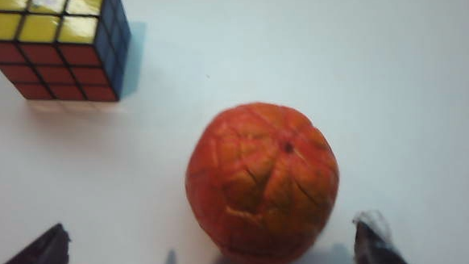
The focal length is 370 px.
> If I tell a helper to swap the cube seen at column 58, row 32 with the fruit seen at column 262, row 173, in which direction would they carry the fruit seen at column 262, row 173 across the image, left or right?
left
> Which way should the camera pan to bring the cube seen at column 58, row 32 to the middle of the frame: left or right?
left
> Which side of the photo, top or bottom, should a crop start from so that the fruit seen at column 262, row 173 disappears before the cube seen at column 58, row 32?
bottom
